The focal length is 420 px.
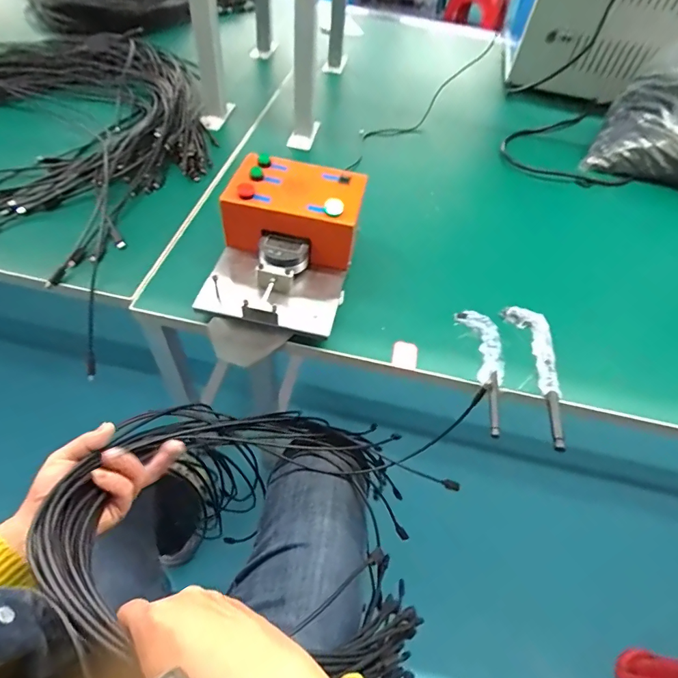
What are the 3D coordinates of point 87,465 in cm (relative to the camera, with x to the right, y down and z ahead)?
(-21.1, 10.6, 35.5)

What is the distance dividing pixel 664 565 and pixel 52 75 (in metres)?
2.05

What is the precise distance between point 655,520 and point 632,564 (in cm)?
18.2

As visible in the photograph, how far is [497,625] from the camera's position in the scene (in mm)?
1531

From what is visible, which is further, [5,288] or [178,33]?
[5,288]

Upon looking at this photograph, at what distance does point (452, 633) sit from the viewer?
1555 millimetres

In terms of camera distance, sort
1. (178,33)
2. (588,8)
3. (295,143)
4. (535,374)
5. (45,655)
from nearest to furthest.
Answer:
1. (45,655)
2. (535,374)
3. (295,143)
4. (588,8)
5. (178,33)

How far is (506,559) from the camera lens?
1.53 metres

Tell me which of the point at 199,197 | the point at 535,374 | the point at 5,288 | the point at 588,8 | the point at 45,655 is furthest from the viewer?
the point at 5,288

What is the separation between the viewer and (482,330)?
1.621 feet

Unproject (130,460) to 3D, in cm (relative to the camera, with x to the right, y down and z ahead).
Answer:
(-18.6, 10.8, 37.6)

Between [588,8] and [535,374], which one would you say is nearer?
[535,374]

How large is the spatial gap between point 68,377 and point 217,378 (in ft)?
1.92

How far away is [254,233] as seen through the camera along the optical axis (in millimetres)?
497

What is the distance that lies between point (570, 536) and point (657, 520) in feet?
0.86

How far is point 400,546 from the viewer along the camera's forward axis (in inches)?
65.34

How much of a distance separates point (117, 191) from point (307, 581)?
1.818 feet

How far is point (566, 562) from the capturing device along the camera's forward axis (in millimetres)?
1459

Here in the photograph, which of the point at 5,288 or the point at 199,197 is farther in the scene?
the point at 5,288

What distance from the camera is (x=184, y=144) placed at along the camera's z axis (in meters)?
0.65

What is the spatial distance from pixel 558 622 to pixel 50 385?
1.95 meters

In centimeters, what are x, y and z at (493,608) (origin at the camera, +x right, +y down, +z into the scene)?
(56.2, 97.8, 153.6)

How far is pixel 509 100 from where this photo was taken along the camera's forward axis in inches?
37.88
